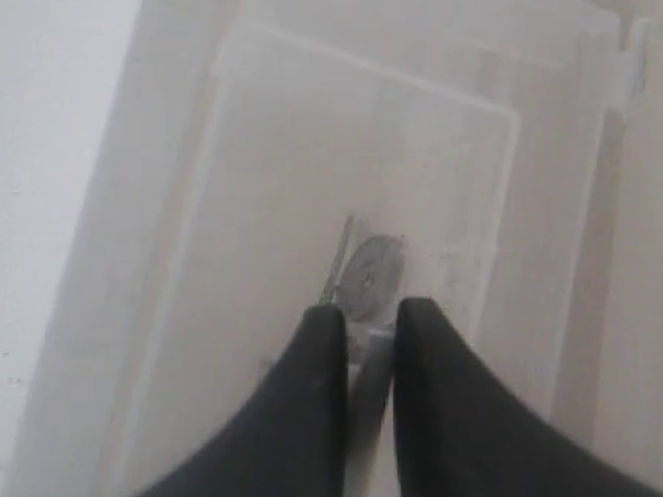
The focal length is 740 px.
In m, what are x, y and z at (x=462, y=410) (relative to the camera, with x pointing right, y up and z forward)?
(0.014, -0.018, 0.082)

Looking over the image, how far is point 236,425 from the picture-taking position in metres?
0.081

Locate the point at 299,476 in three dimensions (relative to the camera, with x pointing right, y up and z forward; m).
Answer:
(-0.003, -0.021, 0.070)

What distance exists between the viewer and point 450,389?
3.35 inches

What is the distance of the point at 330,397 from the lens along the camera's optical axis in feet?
0.294

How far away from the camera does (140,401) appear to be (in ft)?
0.576

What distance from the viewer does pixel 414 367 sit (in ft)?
0.302

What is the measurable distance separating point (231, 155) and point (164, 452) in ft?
0.237

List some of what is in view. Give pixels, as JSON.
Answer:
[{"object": "drawer", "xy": [372, 143]}]

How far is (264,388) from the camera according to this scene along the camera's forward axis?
90 millimetres

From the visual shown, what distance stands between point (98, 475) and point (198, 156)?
2.99 inches

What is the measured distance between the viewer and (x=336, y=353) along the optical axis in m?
0.100

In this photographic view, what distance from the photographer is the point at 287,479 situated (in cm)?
6.9
